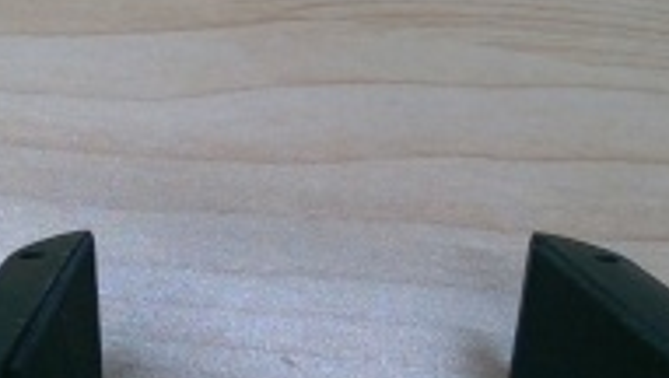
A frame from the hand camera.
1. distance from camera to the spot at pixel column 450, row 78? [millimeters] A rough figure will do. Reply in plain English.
142 mm, roughly.
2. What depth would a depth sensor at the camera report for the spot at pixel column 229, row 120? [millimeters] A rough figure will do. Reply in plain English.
The depth is 132 mm.
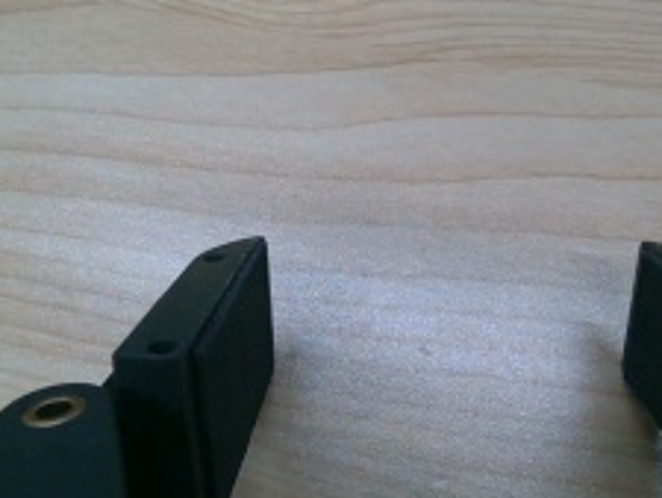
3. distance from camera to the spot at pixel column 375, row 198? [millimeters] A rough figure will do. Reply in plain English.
125 mm, roughly.
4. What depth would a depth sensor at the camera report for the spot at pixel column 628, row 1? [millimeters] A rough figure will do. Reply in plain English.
The depth is 147 mm.
